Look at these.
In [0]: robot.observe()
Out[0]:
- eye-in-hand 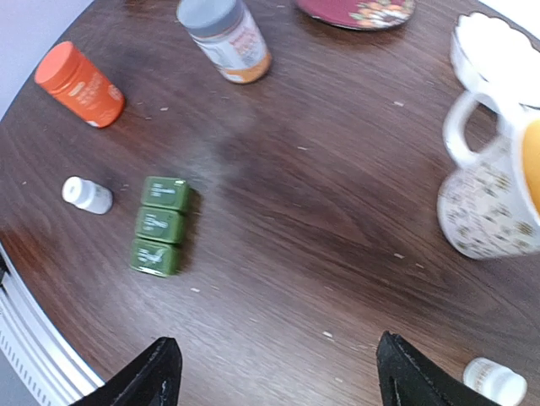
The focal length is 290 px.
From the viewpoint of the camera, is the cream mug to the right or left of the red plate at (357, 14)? Right.
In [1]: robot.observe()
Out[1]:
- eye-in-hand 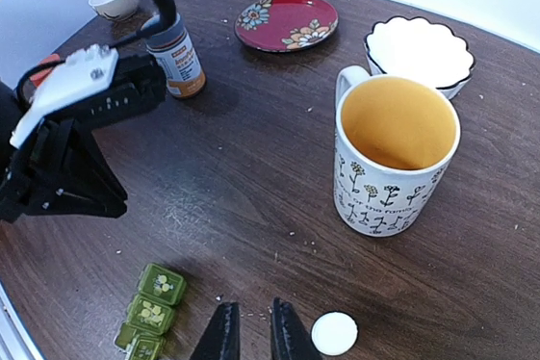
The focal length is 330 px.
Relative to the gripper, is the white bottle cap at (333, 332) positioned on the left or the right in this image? Right.
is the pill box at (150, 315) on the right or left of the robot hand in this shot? Left.
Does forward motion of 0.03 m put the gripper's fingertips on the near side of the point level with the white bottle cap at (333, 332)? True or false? True.
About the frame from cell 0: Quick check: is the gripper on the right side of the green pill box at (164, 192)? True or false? True.
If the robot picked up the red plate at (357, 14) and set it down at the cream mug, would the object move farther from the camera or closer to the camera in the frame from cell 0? Closer.
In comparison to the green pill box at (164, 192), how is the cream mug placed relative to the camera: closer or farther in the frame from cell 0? Closer.
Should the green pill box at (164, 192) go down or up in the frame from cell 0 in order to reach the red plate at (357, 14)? Up.
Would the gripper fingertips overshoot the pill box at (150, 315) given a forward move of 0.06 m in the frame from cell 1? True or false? False.
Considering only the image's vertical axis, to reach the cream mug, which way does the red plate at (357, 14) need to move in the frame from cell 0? Down.
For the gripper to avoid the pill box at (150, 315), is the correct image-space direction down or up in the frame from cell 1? Up.
